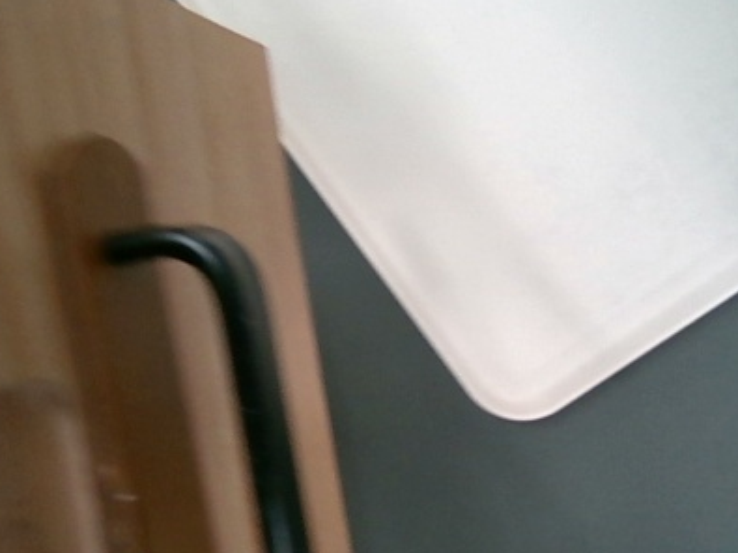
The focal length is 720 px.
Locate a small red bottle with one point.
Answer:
Not in view
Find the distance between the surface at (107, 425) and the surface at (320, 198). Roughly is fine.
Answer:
11 in
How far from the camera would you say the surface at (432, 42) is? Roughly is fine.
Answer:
15 in
